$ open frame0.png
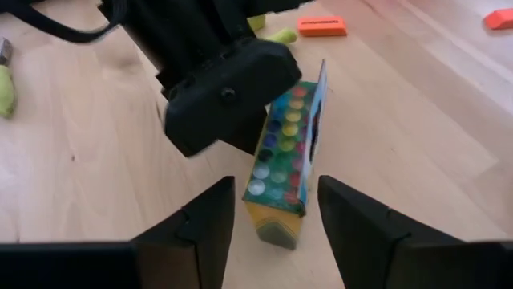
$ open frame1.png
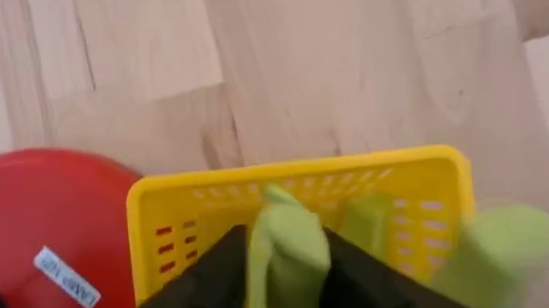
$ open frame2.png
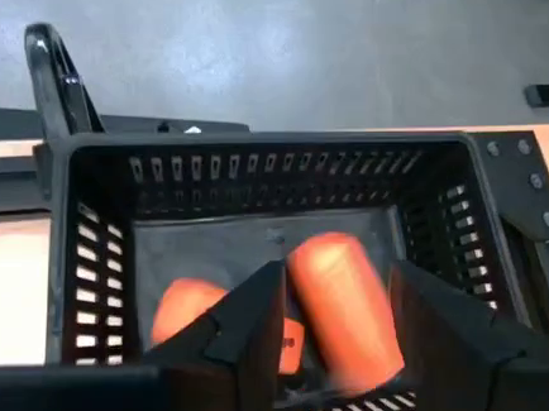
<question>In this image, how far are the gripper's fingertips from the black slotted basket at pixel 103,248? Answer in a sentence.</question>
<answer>Distance from the claw tips to the black slotted basket at pixel 103,248 is estimated at 86 mm.</answer>
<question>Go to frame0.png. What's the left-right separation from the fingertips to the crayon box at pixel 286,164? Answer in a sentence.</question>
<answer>The arm's lateral step to align the jaws with the crayon box at pixel 286,164 is 4 mm right.</answer>
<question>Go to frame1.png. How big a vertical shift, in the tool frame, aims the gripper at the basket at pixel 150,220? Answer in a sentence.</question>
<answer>In the tool frame, the up-or-down offset from the tool line to the basket at pixel 150,220 is 3 mm up.</answer>
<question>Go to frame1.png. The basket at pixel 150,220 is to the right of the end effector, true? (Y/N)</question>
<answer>N</answer>
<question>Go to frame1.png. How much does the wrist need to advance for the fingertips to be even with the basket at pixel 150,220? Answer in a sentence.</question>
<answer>Along where the gripper points, the separation between its tips and the basket at pixel 150,220 is 7 mm.</answer>
